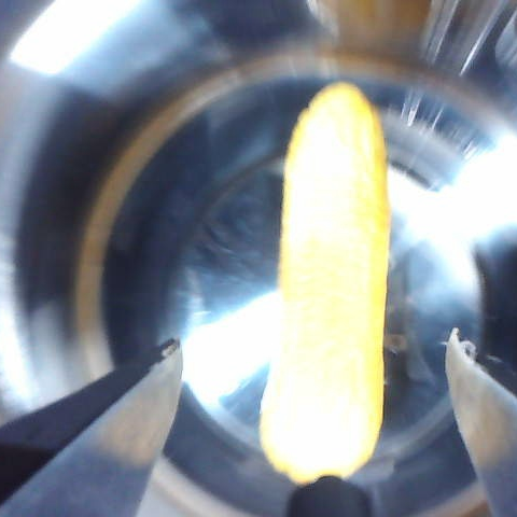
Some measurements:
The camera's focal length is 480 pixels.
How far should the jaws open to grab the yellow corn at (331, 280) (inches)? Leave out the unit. 1.6
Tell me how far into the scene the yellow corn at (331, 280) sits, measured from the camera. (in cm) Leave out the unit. 16.9
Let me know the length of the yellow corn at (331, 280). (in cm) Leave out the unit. 13.8
